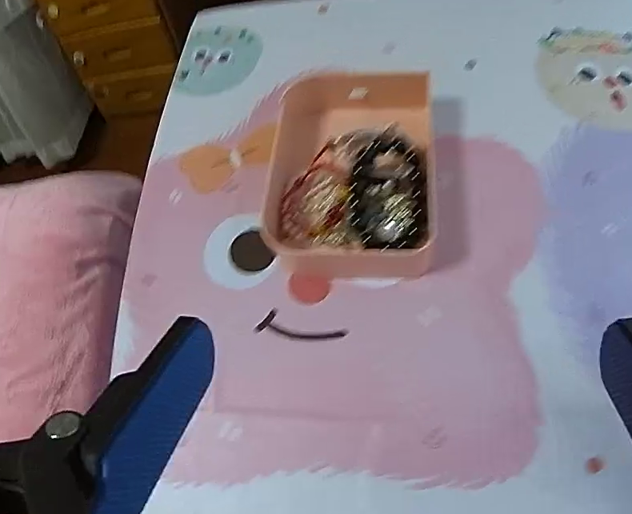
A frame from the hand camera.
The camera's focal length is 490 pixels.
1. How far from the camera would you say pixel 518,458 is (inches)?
11.8 in
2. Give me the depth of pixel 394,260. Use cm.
34.7 cm
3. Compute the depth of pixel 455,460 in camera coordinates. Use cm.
30.9 cm
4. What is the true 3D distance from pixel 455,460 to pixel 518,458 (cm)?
4.4 cm
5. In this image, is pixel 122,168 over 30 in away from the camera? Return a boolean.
true
